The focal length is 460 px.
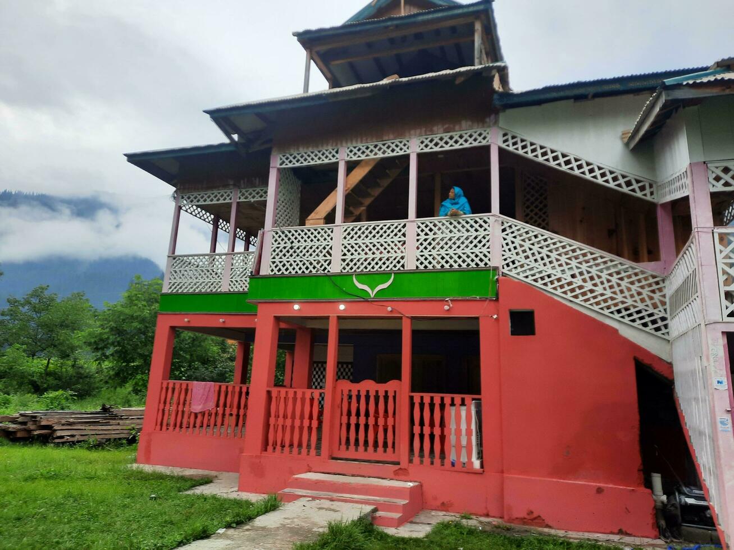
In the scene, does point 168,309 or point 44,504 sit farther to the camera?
point 168,309

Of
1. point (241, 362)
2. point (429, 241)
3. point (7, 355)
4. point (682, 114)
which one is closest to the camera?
point (682, 114)

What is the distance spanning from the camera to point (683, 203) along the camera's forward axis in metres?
8.48

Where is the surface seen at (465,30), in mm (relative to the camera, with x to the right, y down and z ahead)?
(1828, -4522, 8539)

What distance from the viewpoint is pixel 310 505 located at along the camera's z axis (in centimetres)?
575

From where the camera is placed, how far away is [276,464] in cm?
753

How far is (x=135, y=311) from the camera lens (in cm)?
2102

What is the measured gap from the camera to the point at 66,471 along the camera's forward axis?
26.7ft

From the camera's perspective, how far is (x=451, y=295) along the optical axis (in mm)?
7180

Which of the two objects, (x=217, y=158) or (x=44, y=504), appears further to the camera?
(x=217, y=158)

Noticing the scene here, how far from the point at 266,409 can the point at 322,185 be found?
550cm

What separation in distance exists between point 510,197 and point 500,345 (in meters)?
5.01

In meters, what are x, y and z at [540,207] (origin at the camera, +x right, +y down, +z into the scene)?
(3.53, -1.36, 9.39)

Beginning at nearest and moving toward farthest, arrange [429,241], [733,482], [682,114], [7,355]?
1. [733,482]
2. [682,114]
3. [429,241]
4. [7,355]

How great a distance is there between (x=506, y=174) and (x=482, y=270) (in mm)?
3737

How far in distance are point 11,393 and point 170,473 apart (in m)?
21.6

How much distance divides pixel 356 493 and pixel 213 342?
808 inches

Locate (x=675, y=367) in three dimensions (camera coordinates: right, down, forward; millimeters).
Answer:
(4049, 1219, 6055)

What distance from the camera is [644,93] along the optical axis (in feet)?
23.8

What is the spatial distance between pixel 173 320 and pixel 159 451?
2763 mm

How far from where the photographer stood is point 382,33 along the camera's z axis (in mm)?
8477

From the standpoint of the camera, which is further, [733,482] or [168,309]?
[168,309]

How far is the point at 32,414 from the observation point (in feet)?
41.4
